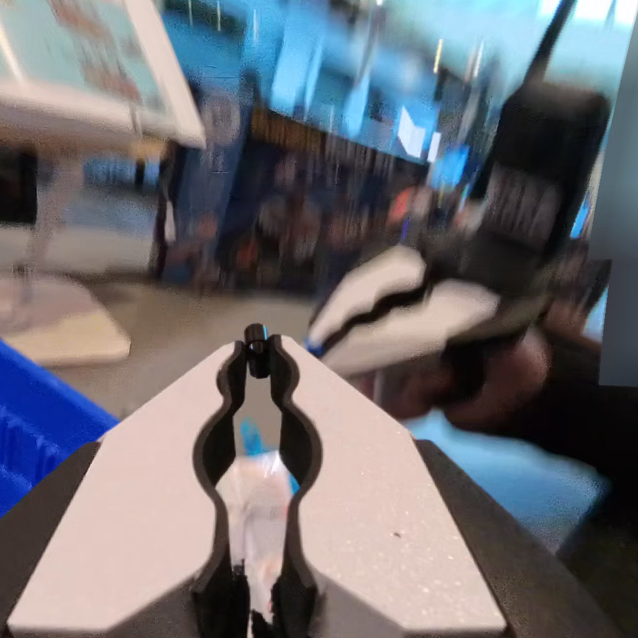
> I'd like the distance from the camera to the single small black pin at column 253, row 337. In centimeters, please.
13.7cm
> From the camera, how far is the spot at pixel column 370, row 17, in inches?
220.4in
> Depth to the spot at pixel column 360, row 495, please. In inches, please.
3.2in
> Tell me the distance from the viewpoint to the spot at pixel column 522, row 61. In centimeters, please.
521.0cm
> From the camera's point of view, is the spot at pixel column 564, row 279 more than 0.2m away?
yes
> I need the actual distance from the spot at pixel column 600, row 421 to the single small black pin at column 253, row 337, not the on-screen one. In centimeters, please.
32.0cm
